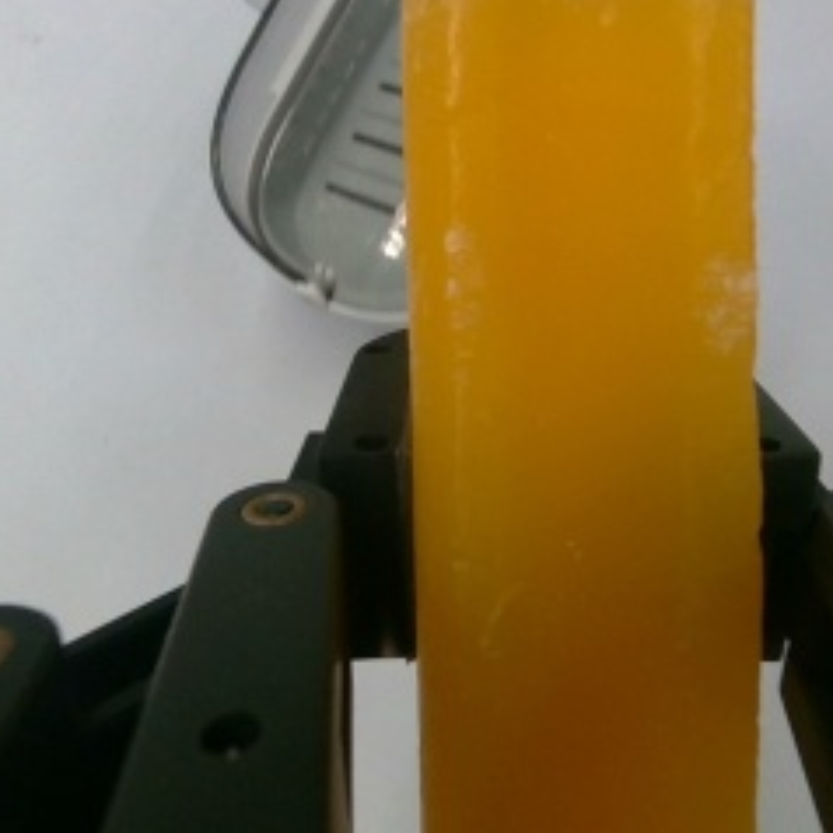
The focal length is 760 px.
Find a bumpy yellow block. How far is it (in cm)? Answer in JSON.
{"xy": [575, 89], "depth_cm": 7.0}
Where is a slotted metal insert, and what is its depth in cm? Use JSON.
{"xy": [309, 127], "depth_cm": 21.5}
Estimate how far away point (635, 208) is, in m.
0.071
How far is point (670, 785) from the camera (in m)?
0.075
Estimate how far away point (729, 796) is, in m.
0.076
